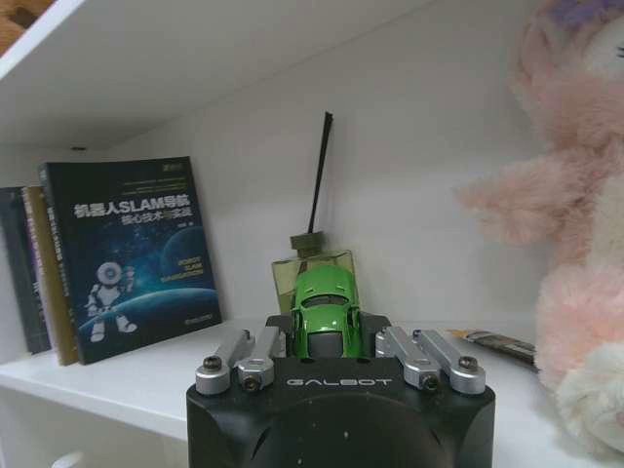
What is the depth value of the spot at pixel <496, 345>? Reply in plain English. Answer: The camera is separated from the spot at pixel <496, 345> by 291 mm.
